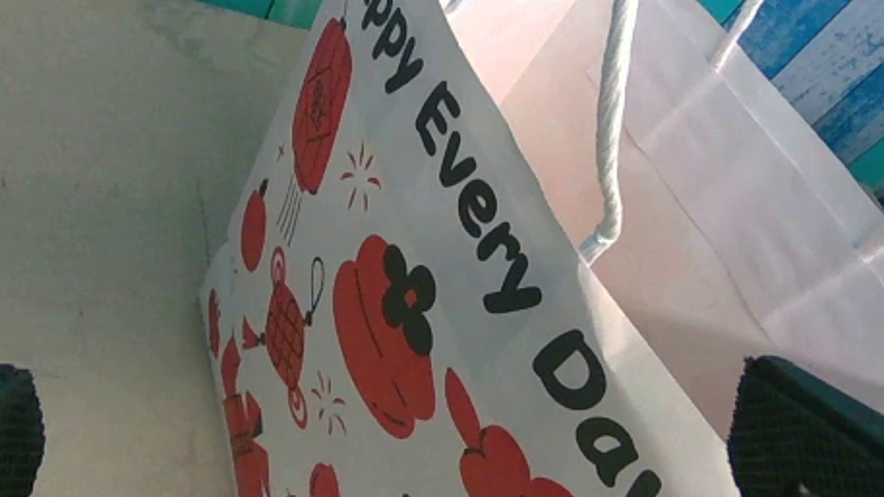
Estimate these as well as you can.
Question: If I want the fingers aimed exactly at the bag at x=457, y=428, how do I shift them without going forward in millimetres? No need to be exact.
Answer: right 18 millimetres; down 78 millimetres

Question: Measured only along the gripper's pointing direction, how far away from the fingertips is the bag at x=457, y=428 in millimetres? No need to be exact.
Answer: about 66 millimetres

